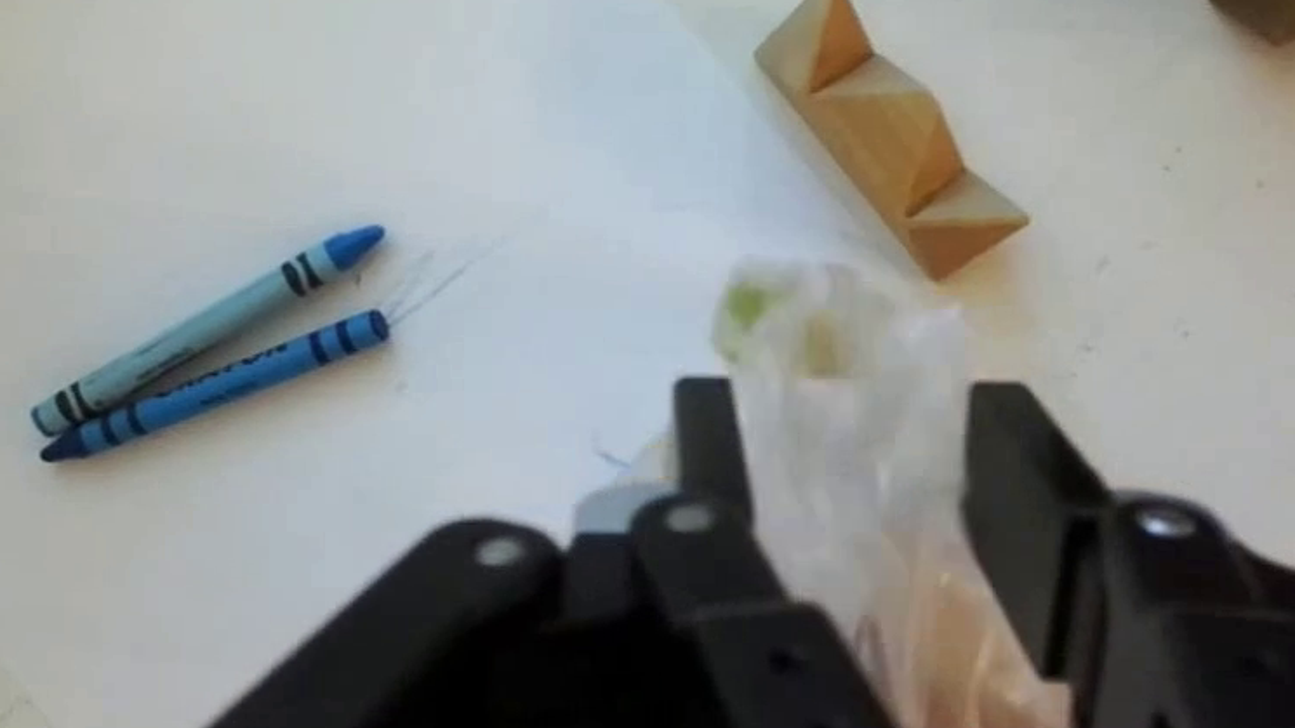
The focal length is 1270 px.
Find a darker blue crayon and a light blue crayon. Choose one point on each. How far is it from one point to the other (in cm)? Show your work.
Darker blue crayon: at (239, 386), depth ≈ 28.6 cm
Light blue crayon: at (186, 337), depth ≈ 28.5 cm
Offset in the image plane ≈ 1.6 cm
Depth offset = 28.6 − 28.5 = 0.1 cm
Total distance = √(offset in the image plane² + depth offset²) = √(1.6² + 0.1²) = 1.6 cm
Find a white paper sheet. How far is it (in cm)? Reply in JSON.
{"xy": [186, 11], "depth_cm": 29.0}
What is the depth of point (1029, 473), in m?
0.14
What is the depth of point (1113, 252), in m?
0.27
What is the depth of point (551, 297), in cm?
28.5
